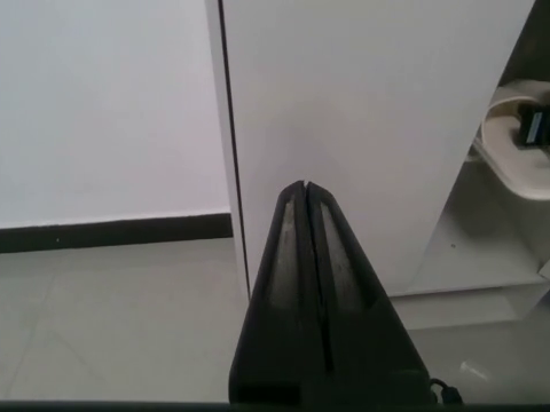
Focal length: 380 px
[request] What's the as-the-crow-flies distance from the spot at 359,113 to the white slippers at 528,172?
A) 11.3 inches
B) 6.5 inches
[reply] B
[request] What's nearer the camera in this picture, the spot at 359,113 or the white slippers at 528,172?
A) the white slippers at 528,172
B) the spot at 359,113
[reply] B
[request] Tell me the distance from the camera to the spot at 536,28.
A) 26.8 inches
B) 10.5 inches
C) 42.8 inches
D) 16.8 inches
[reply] D
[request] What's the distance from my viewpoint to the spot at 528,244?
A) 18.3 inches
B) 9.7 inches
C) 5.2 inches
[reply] A
